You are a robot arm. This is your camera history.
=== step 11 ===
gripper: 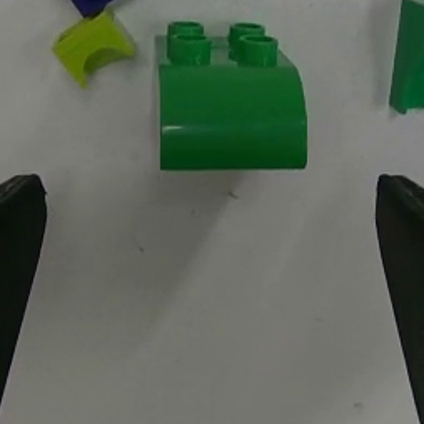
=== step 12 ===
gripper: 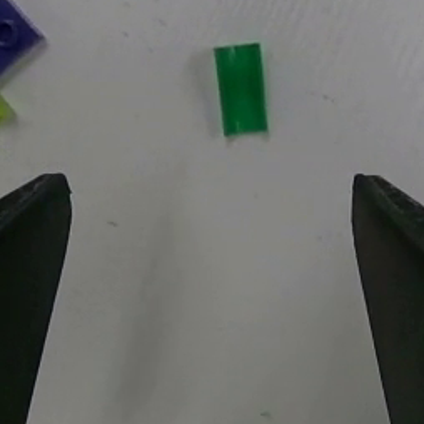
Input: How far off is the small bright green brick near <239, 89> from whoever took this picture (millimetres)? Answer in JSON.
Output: {"value_mm": 228}
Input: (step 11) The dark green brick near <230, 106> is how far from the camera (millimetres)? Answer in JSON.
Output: {"value_mm": 139}
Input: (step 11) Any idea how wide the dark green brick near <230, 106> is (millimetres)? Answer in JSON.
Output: {"value_mm": 31}
